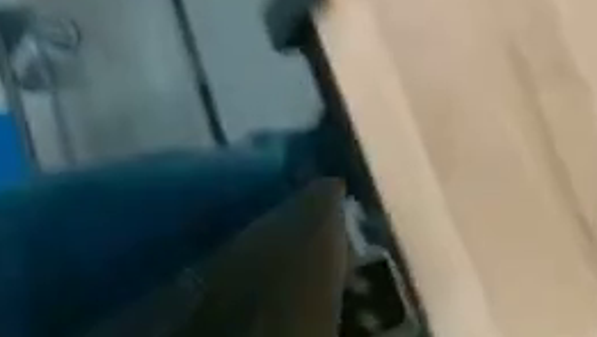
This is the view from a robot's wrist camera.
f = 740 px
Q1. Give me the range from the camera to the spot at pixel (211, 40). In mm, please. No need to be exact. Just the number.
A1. 2201

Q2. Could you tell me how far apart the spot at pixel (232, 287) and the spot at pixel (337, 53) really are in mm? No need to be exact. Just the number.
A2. 316

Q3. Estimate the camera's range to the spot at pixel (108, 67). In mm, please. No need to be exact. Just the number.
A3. 2913

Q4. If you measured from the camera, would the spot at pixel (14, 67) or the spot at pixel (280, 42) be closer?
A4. spot at pixel (280, 42)

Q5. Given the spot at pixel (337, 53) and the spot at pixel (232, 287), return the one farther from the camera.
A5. spot at pixel (337, 53)

